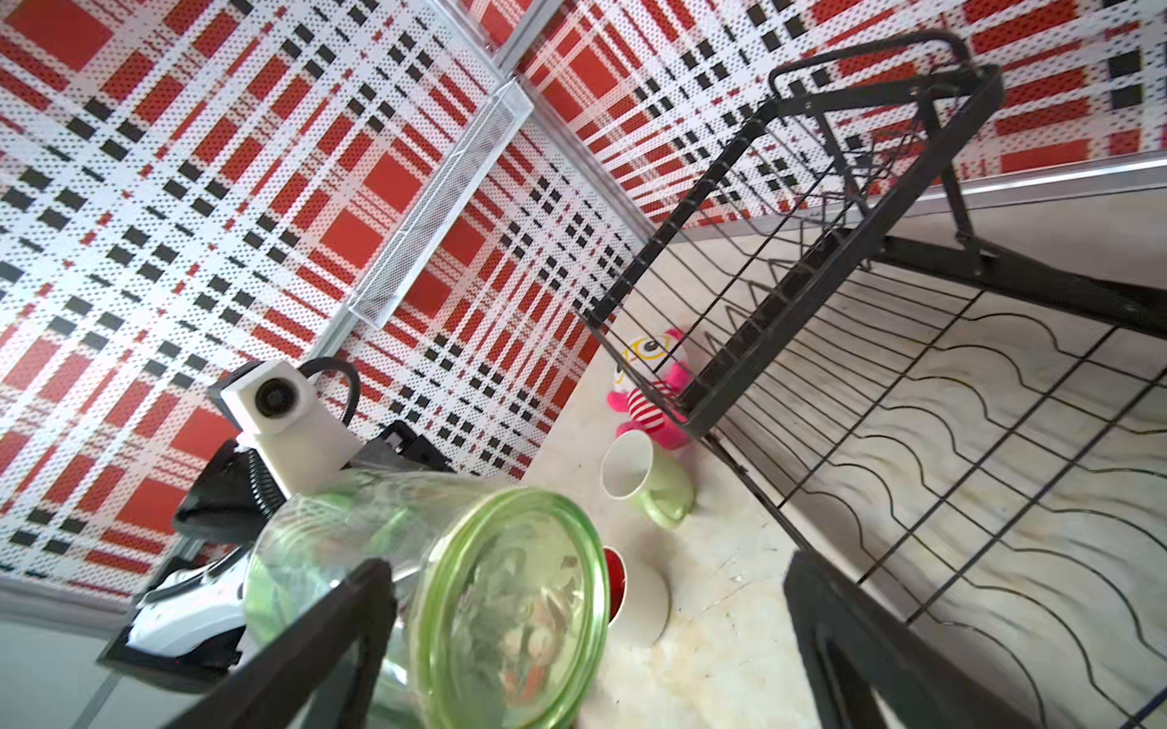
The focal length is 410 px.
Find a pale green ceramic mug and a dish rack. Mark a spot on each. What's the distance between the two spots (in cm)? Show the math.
Pale green ceramic mug: at (650, 479), depth ≈ 46.1 cm
Dish rack: at (926, 393), depth ≈ 38.3 cm
Gap across the image ≈ 26.4 cm
Depth gap = 46.1 - 38.3 = 7.8 cm
Distance = √(gap across the image² + depth gap²) = √(26.4² + 7.8²) = 27.5 cm
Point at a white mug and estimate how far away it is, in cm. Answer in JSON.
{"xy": [638, 616], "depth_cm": 43.3}
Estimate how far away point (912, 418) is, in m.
0.380
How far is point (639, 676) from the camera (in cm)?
45.4
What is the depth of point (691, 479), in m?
0.541
